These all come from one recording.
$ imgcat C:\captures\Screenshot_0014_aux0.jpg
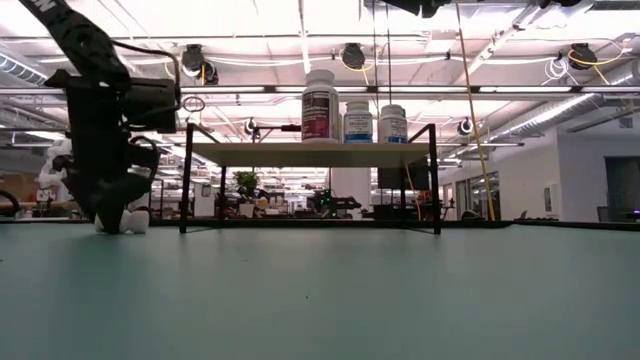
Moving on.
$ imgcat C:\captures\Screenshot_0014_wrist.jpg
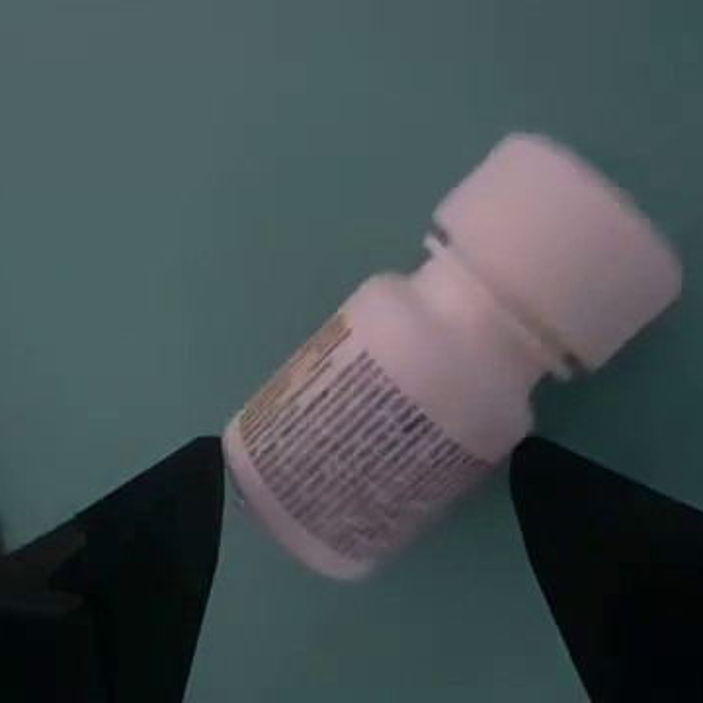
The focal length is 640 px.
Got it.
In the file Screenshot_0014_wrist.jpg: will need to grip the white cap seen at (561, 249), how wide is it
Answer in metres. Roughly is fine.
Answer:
0.02
